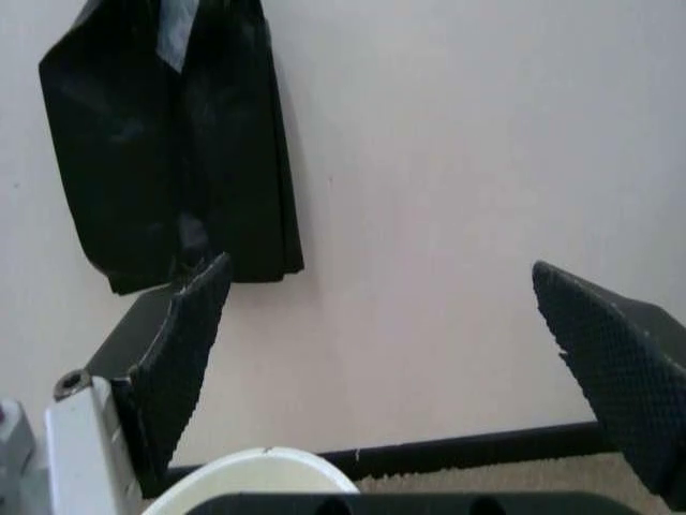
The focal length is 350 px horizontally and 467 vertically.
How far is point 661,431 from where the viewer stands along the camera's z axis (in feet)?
0.24

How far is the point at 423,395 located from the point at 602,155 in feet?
1.32

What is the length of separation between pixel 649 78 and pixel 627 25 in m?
0.07

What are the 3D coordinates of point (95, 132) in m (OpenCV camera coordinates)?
(-0.321, -0.125, 0.455)

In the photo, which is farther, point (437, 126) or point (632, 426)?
point (437, 126)

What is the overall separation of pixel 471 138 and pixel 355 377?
35.2 cm

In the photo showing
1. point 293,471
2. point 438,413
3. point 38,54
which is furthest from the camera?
point 438,413

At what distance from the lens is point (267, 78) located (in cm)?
43.2

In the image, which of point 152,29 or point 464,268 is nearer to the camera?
point 152,29

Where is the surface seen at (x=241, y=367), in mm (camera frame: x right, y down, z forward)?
(-174, 144, 620)

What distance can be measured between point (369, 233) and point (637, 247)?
0.43 metres

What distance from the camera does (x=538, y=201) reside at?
53.8 centimetres

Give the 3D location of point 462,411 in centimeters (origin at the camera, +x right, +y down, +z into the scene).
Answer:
(22.6, 20.9, 63.9)

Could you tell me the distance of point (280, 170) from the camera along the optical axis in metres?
0.47

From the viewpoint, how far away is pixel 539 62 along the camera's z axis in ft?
1.60

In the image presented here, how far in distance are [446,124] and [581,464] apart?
538mm

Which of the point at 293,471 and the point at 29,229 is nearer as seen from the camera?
the point at 293,471

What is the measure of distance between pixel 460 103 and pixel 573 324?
18.09 inches

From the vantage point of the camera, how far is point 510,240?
0.56 meters

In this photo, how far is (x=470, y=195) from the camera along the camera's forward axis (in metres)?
0.54

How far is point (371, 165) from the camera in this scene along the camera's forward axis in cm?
52.7

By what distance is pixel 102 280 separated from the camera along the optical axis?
0.58 m

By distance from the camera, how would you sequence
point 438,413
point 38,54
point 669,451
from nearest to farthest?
1. point 669,451
2. point 38,54
3. point 438,413
